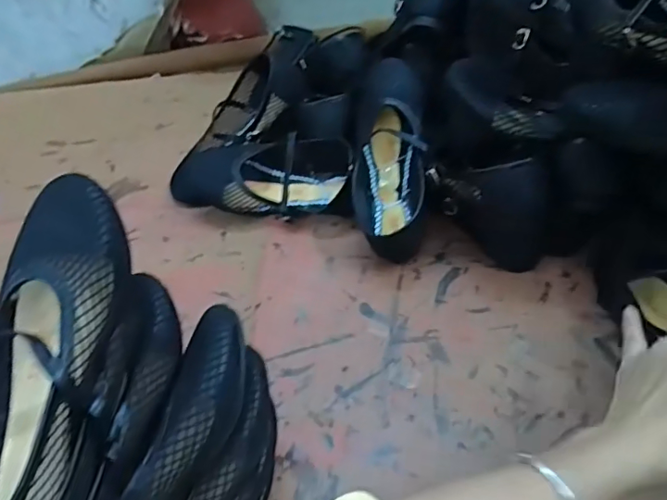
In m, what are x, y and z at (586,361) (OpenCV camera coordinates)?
(0.235, 0.103, 0.479)

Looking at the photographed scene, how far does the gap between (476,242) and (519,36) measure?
0.716 feet

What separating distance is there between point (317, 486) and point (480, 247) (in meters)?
0.308

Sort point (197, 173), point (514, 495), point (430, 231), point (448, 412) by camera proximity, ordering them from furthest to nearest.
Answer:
point (197, 173)
point (430, 231)
point (448, 412)
point (514, 495)

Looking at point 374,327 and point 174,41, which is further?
point 174,41

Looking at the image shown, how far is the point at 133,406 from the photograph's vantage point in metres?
0.336

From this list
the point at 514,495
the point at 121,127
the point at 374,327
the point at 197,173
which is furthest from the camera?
the point at 121,127

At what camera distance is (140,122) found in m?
0.882

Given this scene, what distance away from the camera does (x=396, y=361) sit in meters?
0.494

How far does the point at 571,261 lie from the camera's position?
56.3cm

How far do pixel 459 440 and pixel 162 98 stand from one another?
0.770 metres

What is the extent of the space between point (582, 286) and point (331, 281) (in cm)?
26.5

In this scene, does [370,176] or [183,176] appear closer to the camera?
[370,176]

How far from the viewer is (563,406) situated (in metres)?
0.449

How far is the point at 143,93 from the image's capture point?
94.6cm

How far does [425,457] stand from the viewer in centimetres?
42.6

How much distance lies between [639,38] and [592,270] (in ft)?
0.771

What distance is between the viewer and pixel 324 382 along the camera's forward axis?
1.590ft

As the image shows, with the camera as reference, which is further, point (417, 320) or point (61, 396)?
point (417, 320)

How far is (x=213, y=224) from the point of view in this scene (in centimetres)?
68.0

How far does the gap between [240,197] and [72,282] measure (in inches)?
13.81

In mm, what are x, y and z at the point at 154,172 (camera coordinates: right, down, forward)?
(-272, -117, 783)

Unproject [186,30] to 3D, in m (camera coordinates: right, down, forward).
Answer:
(-0.268, -0.402, 0.944)
